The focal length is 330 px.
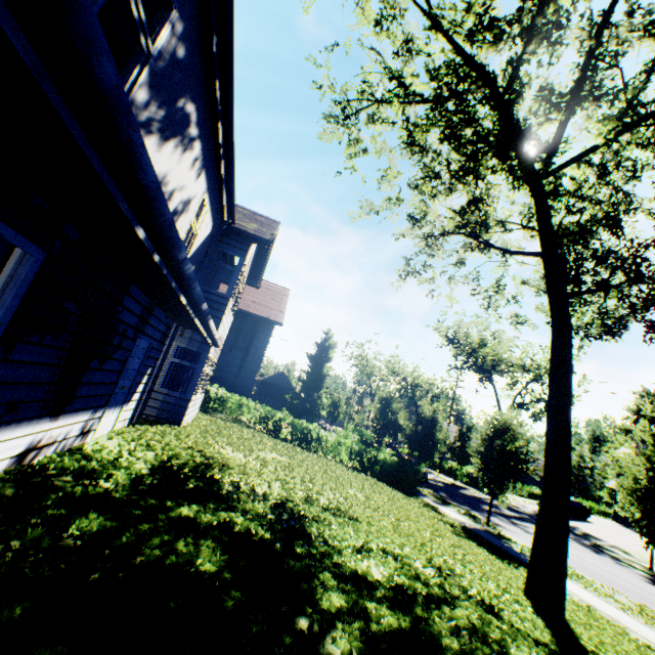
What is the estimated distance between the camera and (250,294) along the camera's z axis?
26.3 metres

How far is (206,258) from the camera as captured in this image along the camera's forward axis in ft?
33.4

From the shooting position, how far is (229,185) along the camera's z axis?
8789mm

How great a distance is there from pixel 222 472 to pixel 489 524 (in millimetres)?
16691

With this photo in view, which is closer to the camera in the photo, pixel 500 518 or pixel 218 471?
pixel 218 471

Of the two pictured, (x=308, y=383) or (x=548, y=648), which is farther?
(x=308, y=383)

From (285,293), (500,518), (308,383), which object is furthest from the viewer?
(308,383)

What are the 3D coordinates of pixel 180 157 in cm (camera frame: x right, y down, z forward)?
(-264, -306, 589)

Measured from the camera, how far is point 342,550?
18.0ft

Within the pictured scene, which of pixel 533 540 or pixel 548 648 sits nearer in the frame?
pixel 548 648

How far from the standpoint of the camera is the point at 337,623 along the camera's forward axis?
342 centimetres

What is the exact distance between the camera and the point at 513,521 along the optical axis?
22.0m

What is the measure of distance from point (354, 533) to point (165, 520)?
417 centimetres

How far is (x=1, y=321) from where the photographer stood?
313 centimetres

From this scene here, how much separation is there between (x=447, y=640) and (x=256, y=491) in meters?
4.48

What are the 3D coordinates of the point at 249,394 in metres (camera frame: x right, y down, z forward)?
(-5.51, 4.72, 23.06)

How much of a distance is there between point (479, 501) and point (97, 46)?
32289 millimetres

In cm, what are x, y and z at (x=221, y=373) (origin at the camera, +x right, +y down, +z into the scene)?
(-741, 319, 2291)

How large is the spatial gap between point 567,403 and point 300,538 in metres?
8.02

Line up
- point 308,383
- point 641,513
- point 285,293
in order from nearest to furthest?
1. point 641,513
2. point 285,293
3. point 308,383

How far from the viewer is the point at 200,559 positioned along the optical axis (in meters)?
3.72

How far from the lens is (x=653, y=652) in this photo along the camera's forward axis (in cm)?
803

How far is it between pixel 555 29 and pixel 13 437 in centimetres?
1173
